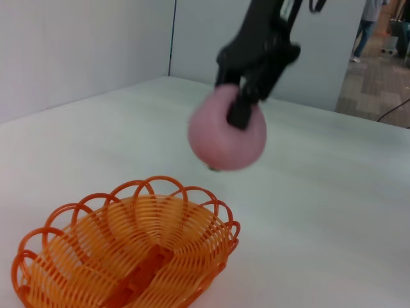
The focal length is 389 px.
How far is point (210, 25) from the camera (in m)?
0.79
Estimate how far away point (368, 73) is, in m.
3.66
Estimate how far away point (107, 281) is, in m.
0.25
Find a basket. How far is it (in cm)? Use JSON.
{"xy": [127, 253], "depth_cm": 28.0}
